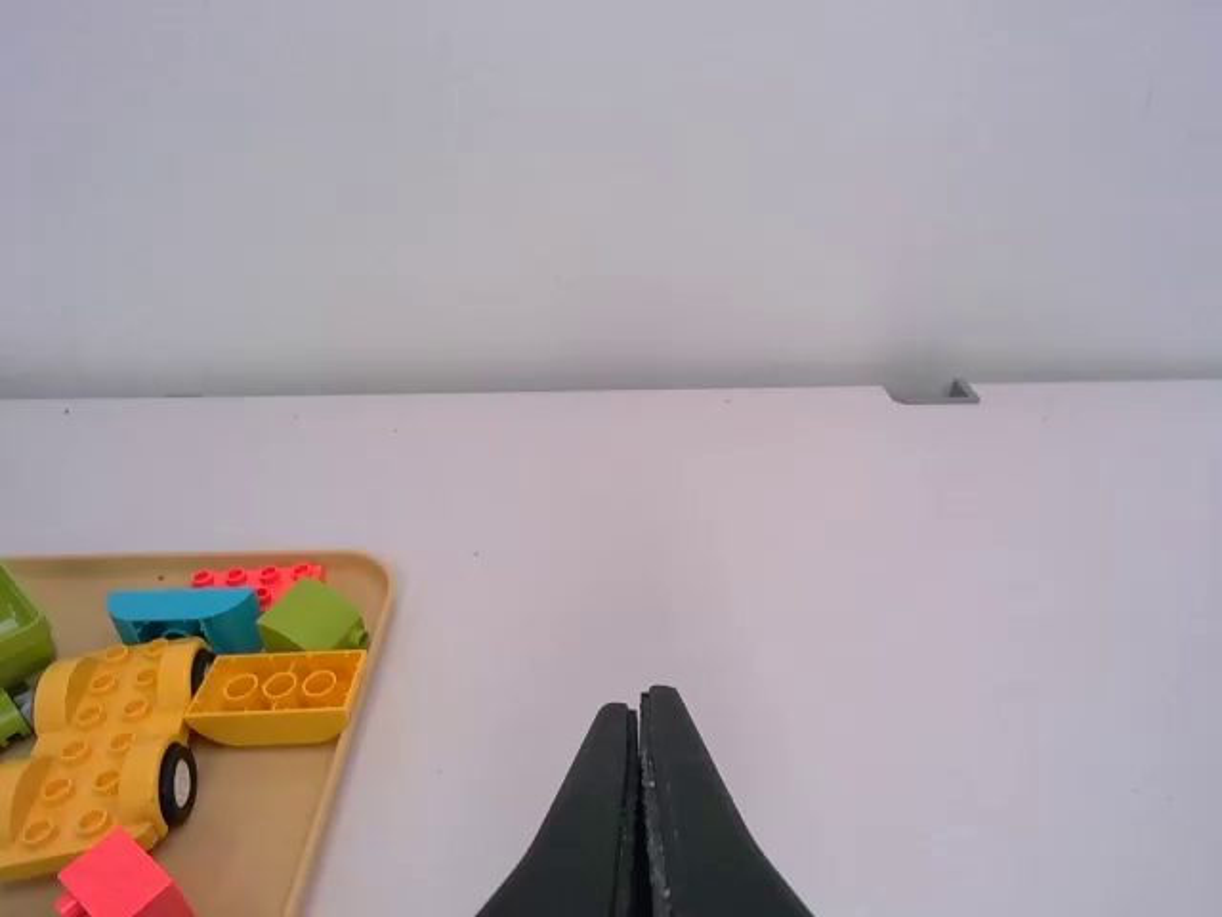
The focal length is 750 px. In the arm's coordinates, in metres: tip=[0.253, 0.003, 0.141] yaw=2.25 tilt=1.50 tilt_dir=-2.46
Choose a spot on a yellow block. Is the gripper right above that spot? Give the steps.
Yellow block: pixel (279, 698)
Spot straight below the gripper: below the image
Gap right in the image ≈ -0.140 m
Gap up in the image ≈ 0.144 m
Image right, in the arm's axes = (cos(yaw), sin(yaw)) = (cos(2.25), sin(2.25)) = (-0.628, 0.778)
Image up, in the arm's axes = (-sin(yaw), cos(yaw)) = (-0.778, -0.628)
Move = gap right * image right + gap up * image up = -0.140 * (-0.628, 0.778) + 0.144 * (-0.778, -0.628) = (-0.024, -0.199) m
Goal = tip + move = (0.253, 0.003) + (-0.024, -0.199) = (0.229, -0.196) m
Distance to move = sqrt((-0.024)^2 + (-0.199)^2) = 0.200 m
Lined up (within 0.02 m)? 0.200 >= 0.02, so no
